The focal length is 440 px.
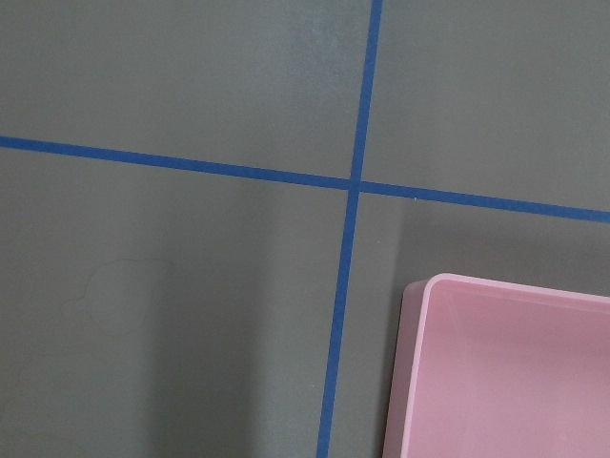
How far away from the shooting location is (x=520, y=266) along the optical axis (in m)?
0.400

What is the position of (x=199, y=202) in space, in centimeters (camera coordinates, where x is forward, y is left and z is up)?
(40.5, 9.8, 2.3)

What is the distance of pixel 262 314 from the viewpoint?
1.305ft

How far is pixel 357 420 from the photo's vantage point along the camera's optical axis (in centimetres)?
39.0

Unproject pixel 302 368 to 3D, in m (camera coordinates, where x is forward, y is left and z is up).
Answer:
(0.394, 0.003, -0.126)

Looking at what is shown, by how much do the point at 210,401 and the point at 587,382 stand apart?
1.103ft

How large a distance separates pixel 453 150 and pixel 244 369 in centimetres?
27.6

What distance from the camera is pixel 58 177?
407 millimetres

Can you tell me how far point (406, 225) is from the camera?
403 millimetres

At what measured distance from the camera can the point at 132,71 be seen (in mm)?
414

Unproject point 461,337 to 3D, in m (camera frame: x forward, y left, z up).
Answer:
(0.393, -0.139, -0.098)

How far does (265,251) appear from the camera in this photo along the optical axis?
1.319 ft

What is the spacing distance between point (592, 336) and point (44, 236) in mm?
504

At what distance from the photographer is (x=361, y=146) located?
409 millimetres

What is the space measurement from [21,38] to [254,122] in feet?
0.778

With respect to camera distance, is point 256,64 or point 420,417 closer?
point 420,417

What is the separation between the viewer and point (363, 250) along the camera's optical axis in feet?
1.318

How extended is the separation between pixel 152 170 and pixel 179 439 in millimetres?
243

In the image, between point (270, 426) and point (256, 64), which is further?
point (256, 64)

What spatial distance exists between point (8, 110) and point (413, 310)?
1.338 feet
